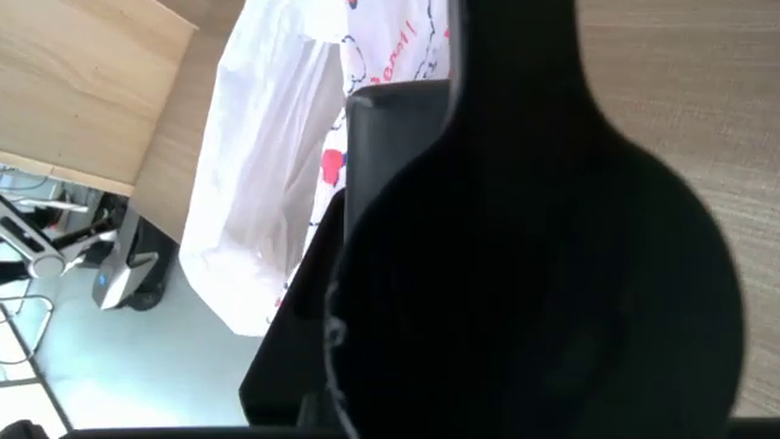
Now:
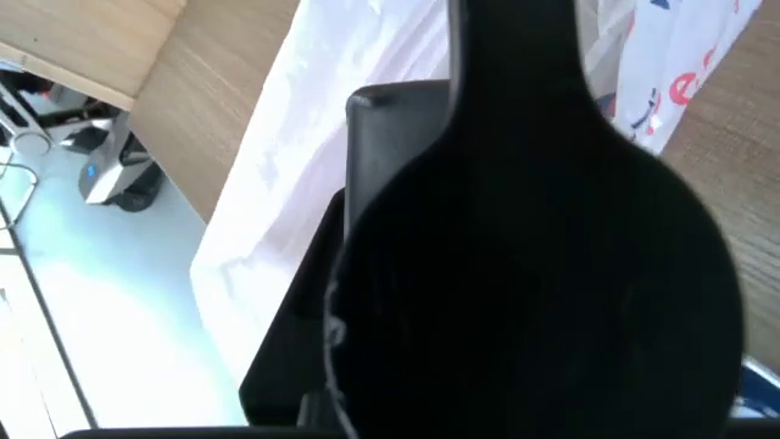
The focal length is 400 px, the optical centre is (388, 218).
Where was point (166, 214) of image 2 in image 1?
[175, 306]
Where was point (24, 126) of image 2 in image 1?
[41, 250]
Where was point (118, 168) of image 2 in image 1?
[127, 272]
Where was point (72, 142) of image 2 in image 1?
[83, 258]
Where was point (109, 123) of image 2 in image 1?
[114, 234]
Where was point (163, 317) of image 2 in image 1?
[185, 403]
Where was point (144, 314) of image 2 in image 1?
[166, 405]
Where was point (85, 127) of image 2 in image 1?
[94, 242]
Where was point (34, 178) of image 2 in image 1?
[50, 305]
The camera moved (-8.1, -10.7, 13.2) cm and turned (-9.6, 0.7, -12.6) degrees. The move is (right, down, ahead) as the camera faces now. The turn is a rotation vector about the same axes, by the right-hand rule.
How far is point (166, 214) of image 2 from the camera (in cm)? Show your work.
Same point in image 1: (175, 306)
Lens distortion: small
Corrected for the turn = (175, 306) rotated by (9.6, -0.7, 12.6) degrees = (165, 190)
Parallax in y = 190 - 214 = -24 px
Pixels from centre = 190 - 218 = -28 px
Depth = (focal length × move down - pixels from centre × move ahead) / parallax = (400 × (-10.7) - (-28) × 13.2) / (-24) = (-4280 - (-369.6)) / (-24) = -3910.4 / (-24) = 162.9 cm
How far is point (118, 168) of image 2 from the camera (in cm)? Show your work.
Same point in image 1: (127, 272)
Lens distortion: small
Corrected for the turn = (127, 272) rotated by (9.6, -0.7, 12.6) degrees = (121, 146)
Parallax in y = 146 - 168 = -22 px
Pixels from centre = 146 - 218 = -72 px
Depth = (focal length × move down - pixels from centre × move ahead) / parallax = (400 × (-10.7) - (-72) × 13.2) / (-22) = (-4280 - (-950.4)) / (-22) = -3329.6 / (-22) = 151.3 cm
